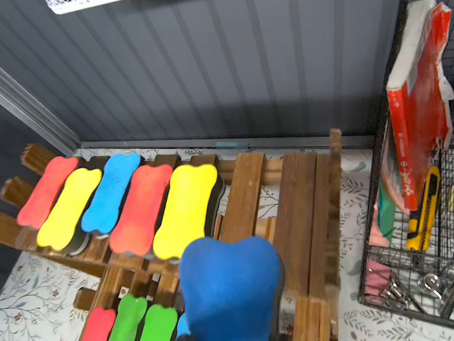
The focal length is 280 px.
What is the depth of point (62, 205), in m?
0.25
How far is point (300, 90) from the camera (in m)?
0.47
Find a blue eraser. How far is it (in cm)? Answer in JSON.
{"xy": [99, 219], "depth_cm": 22.6}
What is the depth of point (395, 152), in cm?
35.8
